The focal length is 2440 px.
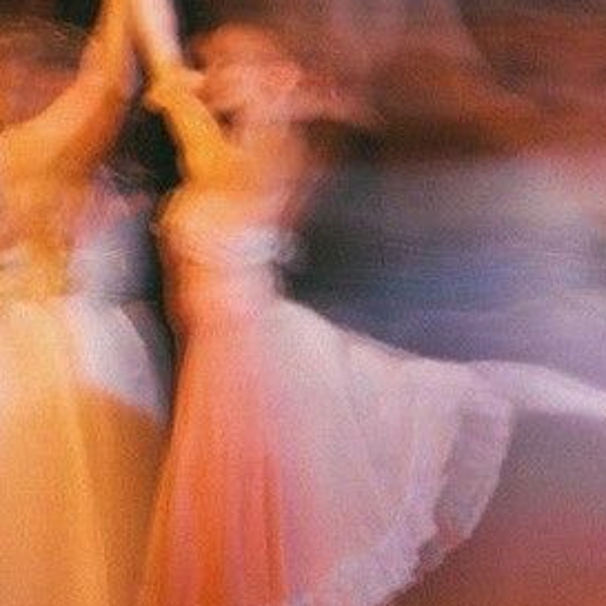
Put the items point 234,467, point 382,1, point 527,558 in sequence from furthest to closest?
point 527,558 > point 382,1 > point 234,467

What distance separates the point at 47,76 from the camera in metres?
6.06

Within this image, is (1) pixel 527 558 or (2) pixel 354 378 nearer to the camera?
(2) pixel 354 378

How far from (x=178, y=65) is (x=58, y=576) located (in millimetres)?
1249

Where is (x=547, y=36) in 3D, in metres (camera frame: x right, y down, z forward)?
(0.66, -0.72, 6.65)

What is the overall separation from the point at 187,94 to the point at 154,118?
6.89 feet

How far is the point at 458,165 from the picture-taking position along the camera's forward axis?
6922 millimetres

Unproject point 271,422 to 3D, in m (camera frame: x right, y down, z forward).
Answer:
(-0.07, 0.27, 5.40)

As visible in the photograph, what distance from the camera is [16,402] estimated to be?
19.3 ft

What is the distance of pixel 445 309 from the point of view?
6990mm

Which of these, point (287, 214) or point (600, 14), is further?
point (600, 14)

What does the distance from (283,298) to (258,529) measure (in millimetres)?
534

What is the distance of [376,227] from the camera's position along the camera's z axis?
7.34m

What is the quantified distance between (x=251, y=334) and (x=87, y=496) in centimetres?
72

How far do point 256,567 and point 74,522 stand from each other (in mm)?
656

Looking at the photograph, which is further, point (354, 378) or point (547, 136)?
point (547, 136)

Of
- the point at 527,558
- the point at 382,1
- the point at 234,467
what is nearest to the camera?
the point at 234,467

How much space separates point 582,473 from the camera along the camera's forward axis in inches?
285

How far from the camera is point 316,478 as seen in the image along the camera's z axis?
17.7 ft

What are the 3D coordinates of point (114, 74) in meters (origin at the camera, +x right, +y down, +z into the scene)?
(-0.45, -0.55, 5.88)

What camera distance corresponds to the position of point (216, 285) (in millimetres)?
5440

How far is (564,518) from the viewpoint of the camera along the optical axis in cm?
736

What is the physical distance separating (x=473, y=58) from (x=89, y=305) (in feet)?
4.54
